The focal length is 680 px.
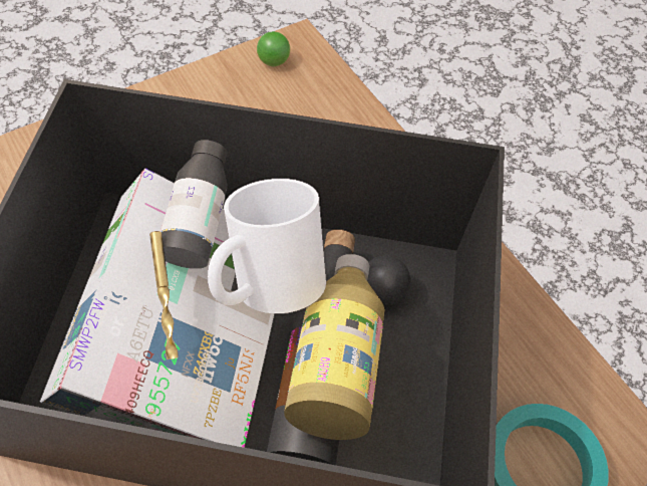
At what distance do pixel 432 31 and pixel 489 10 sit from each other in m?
0.22

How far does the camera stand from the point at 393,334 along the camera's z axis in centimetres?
68.1

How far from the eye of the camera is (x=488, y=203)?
60.8cm

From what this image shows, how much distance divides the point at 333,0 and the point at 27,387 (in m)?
1.88

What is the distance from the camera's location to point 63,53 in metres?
2.04

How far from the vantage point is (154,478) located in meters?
0.56

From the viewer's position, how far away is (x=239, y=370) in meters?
0.58

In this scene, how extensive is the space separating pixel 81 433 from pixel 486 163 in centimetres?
40.1

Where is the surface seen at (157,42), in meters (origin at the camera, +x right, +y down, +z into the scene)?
(-0.511, -0.618, 2.087)

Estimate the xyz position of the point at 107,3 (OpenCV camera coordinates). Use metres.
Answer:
(-0.694, -0.771, 2.171)

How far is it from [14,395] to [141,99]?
0.962 feet

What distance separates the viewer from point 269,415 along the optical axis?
63.0 centimetres

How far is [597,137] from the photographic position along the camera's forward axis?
6.470 feet

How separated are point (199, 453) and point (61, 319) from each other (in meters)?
0.28

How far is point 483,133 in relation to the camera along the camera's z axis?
6.424ft

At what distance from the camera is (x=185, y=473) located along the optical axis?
20.66 inches

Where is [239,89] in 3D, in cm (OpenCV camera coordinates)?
(-10.6, -19.2, 85.1)
